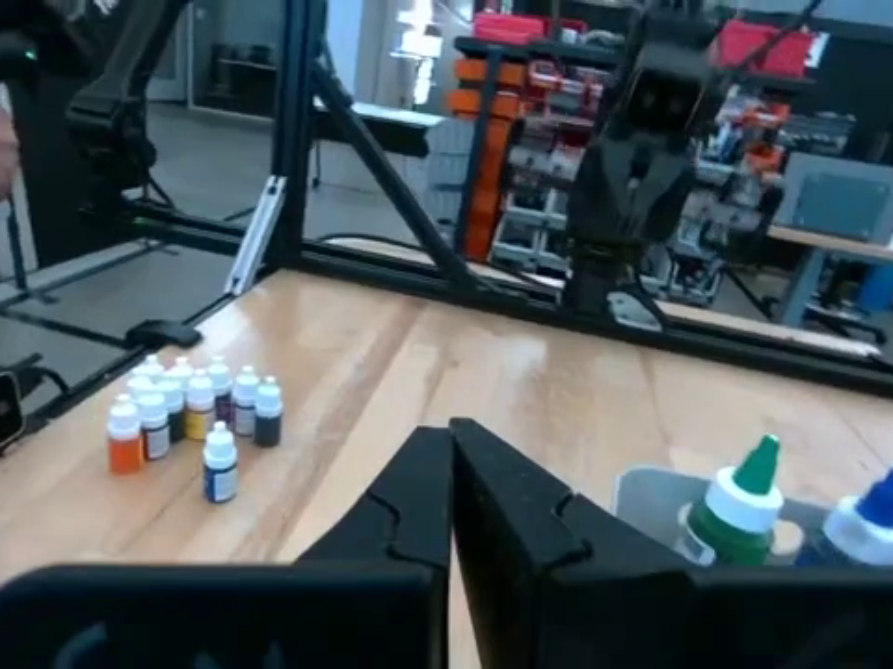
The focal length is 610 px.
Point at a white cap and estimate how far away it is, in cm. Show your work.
Position in the image: (220, 439)
Opposite edges: (219, 422), (219, 469)
Apparent size = 469 - 422 = 47 px
True size: about 2.6 cm
Distance from the camera = focal length * true size / apparent size = 610 * 2.6 / 47 = 33.7 cm
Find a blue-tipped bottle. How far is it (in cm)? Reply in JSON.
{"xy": [864, 539], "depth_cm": 24.3}
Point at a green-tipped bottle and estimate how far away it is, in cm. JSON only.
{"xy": [728, 537], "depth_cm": 25.9}
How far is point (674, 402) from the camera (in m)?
0.55
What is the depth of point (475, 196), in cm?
258.9
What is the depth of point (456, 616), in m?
0.30
